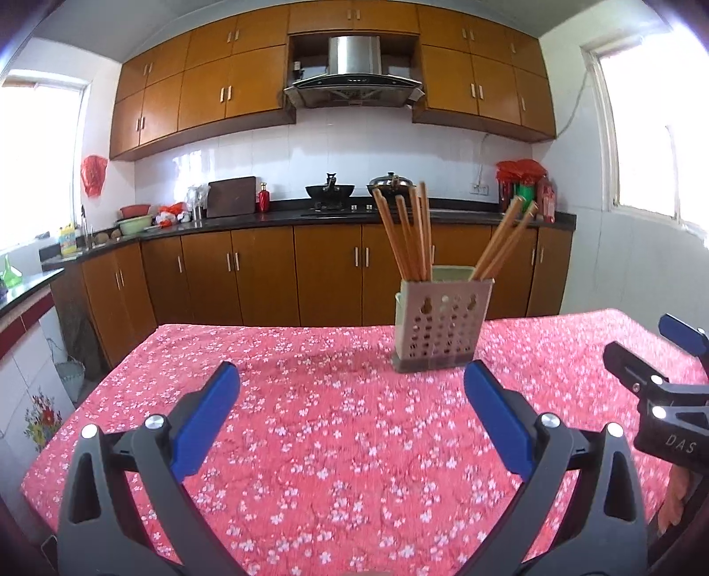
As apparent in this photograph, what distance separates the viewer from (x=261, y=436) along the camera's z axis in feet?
0.870

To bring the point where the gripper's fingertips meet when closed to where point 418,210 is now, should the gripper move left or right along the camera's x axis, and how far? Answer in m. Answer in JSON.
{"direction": "right", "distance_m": 0.068}

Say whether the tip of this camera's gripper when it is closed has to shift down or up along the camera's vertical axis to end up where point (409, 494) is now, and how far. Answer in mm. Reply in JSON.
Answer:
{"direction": "down", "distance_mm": 157}

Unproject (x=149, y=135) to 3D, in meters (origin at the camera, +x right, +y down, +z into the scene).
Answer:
(-1.575, -1.189, 1.406)

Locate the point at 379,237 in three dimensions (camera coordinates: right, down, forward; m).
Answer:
(0.150, -0.293, 1.511)

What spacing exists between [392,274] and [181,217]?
1.756m

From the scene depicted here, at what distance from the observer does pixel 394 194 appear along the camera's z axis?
63.64 inches

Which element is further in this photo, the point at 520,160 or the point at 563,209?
the point at 520,160

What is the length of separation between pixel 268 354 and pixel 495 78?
2.222m

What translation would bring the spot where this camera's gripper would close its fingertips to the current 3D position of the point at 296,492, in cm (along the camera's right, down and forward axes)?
(-5.3, 15.7, 6.9)

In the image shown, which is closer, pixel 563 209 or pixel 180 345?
pixel 180 345

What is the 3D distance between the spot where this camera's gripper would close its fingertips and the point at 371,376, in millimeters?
268

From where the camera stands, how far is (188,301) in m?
1.627

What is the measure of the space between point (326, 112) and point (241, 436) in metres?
2.151

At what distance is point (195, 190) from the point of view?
6.010ft

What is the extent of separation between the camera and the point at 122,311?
1294 mm

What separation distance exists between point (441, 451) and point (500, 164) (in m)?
2.299

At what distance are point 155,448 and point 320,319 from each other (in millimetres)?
1641

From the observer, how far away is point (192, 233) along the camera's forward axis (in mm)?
1471

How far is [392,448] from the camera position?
255 mm

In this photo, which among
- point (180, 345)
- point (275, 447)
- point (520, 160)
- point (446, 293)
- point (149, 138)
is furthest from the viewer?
point (520, 160)

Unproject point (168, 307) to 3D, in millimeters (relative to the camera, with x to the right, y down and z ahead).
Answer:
(-1337, 131, 1646)

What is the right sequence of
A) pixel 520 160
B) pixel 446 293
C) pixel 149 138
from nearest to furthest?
pixel 446 293
pixel 149 138
pixel 520 160

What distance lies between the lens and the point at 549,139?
153.0 centimetres

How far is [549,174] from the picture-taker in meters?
1.672

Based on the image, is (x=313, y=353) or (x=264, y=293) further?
(x=264, y=293)

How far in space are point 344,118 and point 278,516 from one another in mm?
2216
